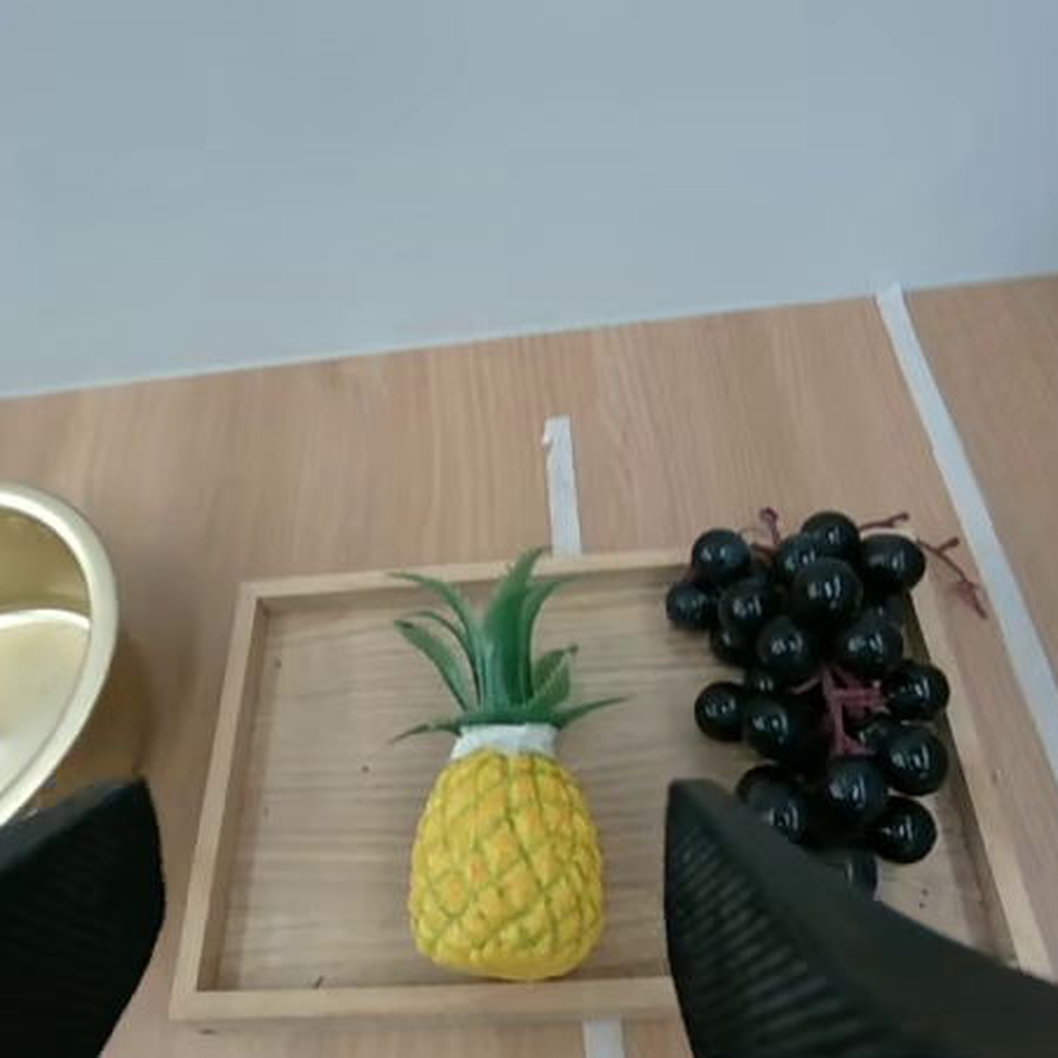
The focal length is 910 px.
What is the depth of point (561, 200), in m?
0.389
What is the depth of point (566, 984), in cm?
26.8
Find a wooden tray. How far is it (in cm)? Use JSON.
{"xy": [296, 920], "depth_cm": 30.3}
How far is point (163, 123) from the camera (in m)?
0.352
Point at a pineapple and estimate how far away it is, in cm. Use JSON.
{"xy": [503, 890], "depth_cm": 24.4}
